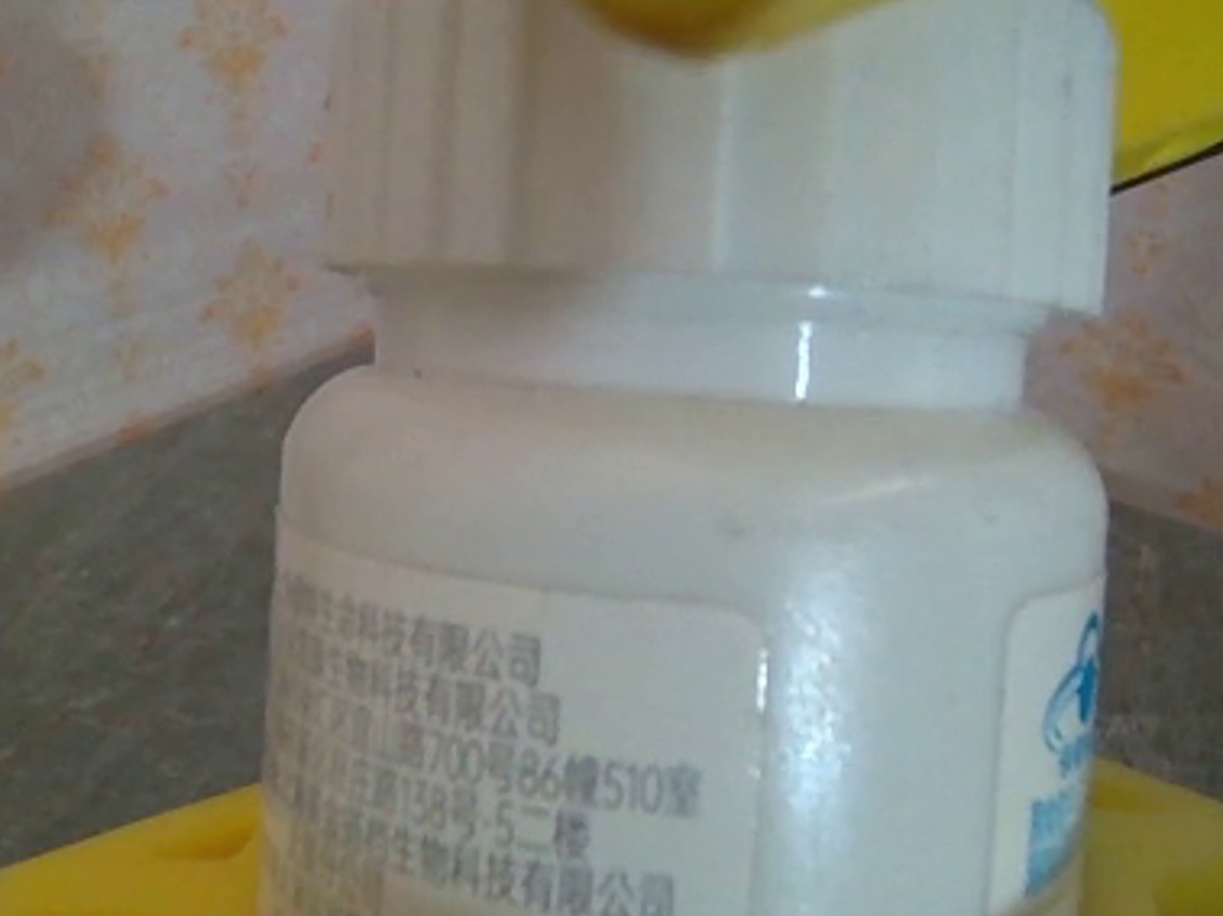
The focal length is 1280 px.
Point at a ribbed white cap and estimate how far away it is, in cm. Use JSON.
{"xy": [920, 147], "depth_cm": 5.6}
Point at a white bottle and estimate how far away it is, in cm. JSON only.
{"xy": [690, 568], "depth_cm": 5.4}
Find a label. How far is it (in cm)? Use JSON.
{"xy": [509, 781], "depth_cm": 5.5}
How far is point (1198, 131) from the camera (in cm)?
11.2
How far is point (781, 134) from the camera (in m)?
0.055
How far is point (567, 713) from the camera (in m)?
0.054
